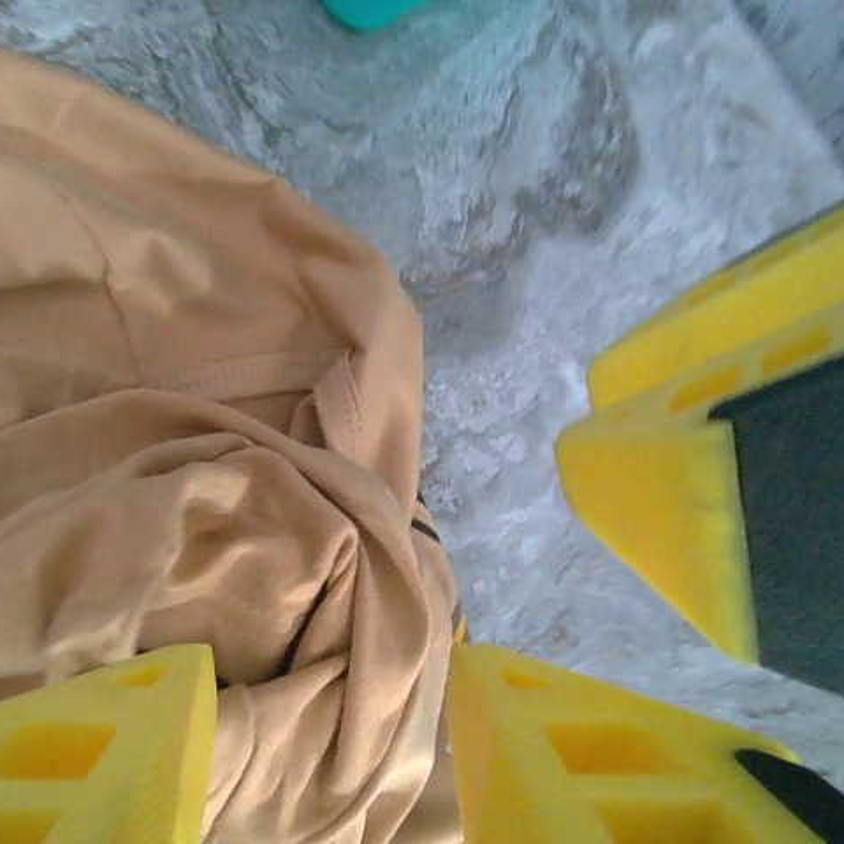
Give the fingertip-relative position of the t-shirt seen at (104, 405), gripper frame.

left by 5.5 centimeters, up by 0.3 centimeters, forward by 8.4 centimeters

